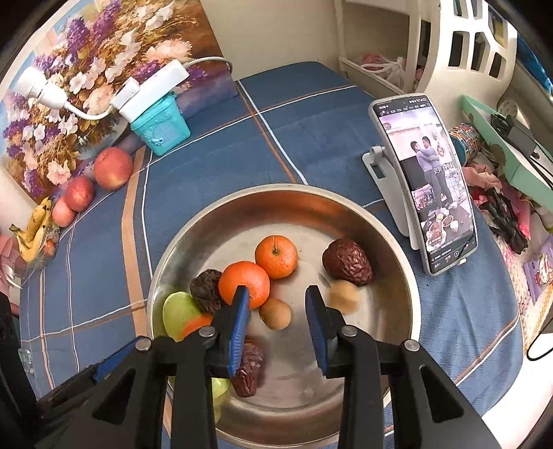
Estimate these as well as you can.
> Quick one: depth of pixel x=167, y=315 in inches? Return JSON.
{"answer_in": 6.2}
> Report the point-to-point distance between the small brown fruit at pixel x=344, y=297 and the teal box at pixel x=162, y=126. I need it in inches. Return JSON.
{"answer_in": 12.7}
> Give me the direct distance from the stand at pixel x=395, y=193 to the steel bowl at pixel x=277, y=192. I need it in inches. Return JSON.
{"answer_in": 4.8}
